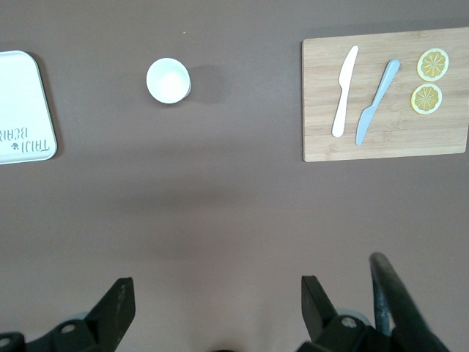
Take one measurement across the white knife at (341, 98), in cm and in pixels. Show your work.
Actual size: about 17.0 cm
Edges: (335, 136), (351, 48)
Apparent size = sqrt((351 - 335)^2 + (136 - 48)^2) = 89 px
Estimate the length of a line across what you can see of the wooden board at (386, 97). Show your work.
Actual size: about 23.9 cm
Edges: (383, 34), (389, 156)
Apparent size = sqrt((389 - 383)^2 + (156 - 34)^2) = 122 px
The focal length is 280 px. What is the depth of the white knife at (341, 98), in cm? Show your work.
Depth = focal length * actual size / apparent size = 280 * 17.0 / 89 = 53.5 cm
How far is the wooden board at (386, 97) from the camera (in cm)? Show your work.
Depth = focal length * actual size / apparent size = 280 * 23.9 / 122 = 54.9 cm
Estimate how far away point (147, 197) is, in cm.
63.0
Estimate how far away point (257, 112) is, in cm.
58.3
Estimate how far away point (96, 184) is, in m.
0.625
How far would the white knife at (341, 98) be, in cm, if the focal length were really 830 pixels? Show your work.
Depth = focal length * actual size / apparent size = 830 * 17.0 / 89 = 158.5 cm
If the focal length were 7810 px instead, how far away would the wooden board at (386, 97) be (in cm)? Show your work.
Depth = focal length * actual size / apparent size = 7810 * 23.9 / 122 = 1530.0 cm
